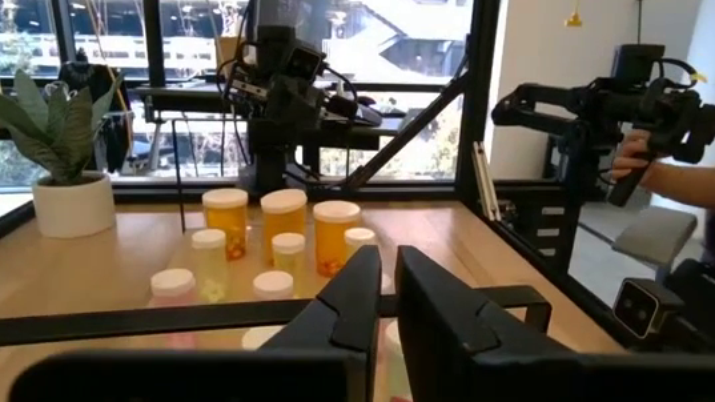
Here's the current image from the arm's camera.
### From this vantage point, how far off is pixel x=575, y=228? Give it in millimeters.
Approximately 852 millimeters

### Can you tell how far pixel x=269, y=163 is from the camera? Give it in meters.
Approximately 0.753 meters

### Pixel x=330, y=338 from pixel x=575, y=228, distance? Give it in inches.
Approximately 35.5 inches

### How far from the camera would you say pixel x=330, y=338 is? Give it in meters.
Approximately 0.061 meters

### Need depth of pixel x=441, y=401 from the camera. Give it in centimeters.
Approximately 7.2 centimeters

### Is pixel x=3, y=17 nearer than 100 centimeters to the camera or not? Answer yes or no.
No

